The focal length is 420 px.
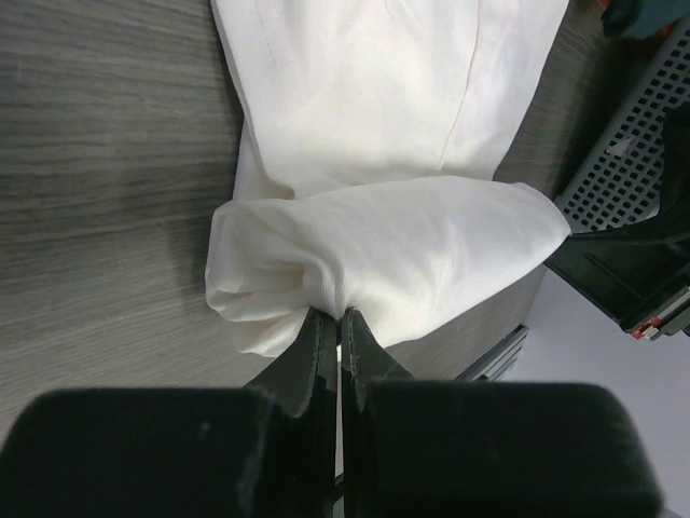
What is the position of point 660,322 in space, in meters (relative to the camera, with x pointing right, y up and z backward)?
(0.214, -0.041, -0.285)

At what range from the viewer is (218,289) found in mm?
157

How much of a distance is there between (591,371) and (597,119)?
1.488ft

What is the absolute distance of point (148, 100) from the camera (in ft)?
0.43

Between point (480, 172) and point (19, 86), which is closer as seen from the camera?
point (19, 86)

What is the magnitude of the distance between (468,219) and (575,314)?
677 millimetres

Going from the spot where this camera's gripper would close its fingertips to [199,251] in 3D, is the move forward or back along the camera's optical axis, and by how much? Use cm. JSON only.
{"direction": "forward", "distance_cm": 1.9}

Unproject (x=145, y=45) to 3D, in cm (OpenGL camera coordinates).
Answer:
(-5.9, 6.4, -12.4)

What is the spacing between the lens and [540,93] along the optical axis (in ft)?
1.25

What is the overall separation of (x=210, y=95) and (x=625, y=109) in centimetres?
52.5

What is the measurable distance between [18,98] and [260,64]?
73 mm

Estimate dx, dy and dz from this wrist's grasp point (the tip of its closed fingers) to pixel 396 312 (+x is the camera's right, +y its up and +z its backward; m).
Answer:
(0.022, -0.001, -0.009)

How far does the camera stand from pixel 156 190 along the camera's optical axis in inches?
5.69

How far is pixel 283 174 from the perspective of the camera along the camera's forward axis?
6.65 inches

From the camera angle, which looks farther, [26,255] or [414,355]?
[414,355]

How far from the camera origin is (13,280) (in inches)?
4.81

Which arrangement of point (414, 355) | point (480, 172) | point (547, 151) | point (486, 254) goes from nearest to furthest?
point (486, 254) → point (480, 172) → point (414, 355) → point (547, 151)

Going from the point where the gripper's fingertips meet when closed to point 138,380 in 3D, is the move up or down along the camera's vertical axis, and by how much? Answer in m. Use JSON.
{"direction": "down", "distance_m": 0.030}

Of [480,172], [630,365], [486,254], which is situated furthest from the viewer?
[630,365]

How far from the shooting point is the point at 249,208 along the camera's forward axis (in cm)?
14.5

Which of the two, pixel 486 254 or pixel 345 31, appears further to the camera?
pixel 486 254

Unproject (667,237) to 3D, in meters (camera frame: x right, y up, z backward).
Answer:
(0.215, 0.016, -0.279)

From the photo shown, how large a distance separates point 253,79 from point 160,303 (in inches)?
3.60

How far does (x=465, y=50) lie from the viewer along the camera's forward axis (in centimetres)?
22.2

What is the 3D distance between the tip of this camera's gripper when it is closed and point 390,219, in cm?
4.8

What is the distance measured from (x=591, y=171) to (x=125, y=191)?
54.7cm

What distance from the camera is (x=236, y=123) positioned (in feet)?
0.52
